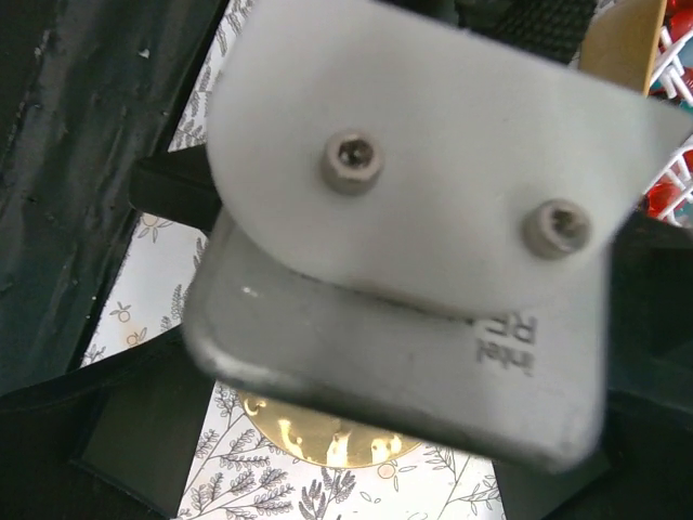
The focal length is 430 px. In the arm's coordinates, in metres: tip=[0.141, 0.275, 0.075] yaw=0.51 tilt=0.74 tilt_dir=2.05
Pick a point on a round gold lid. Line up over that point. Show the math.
Round gold lid: pixel (321, 439)
Going straight down, the gripper lands at: (341, 286)
Gap right in the picture ≈ -0.009 m
Gap up in the picture ≈ -0.042 m
Picture right, in the arm's axes = (cos(yaw), sin(yaw)) = (cos(0.51), sin(0.51)) = (0.873, 0.488)
Picture up, in the arm's axes = (-sin(yaw), cos(yaw)) = (-0.488, 0.873)
Move = gap right × picture right + gap up × picture up = -0.009 × (0.873, 0.488) + (-0.042) × (-0.488, 0.873) = (0.013, -0.041) m
Goal = tip + move = (0.141, 0.275) + (0.013, -0.041) = (0.154, 0.234) m
Length of the move = √(0.013² + (-0.041)²) = 0.043 m
Already lined up (within 0.02 m)? 0.043 ≥ 0.02, so no
